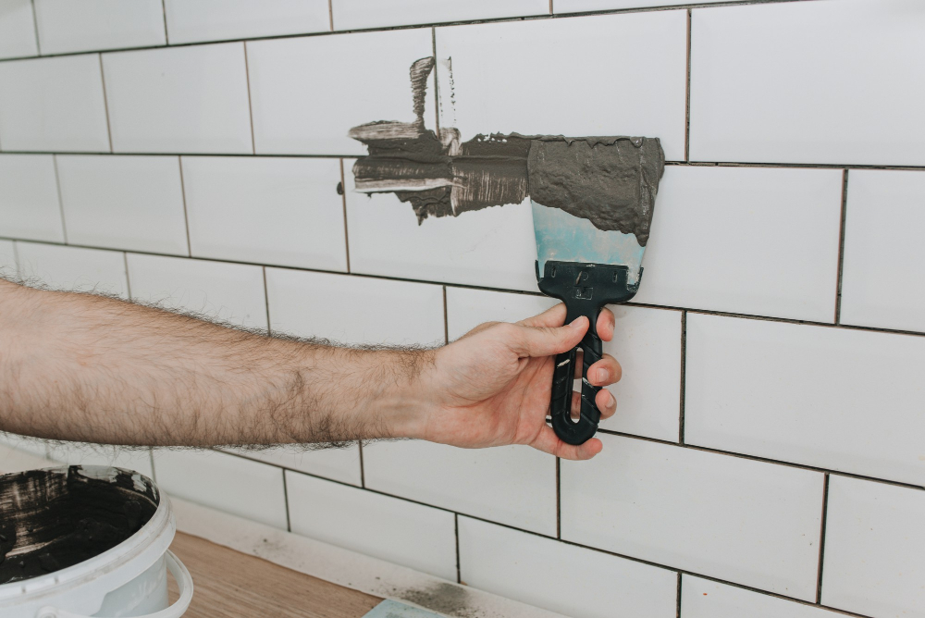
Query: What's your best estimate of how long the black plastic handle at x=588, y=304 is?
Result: 121 mm
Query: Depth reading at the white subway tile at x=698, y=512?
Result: 739 mm
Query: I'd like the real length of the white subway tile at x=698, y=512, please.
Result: 180 mm
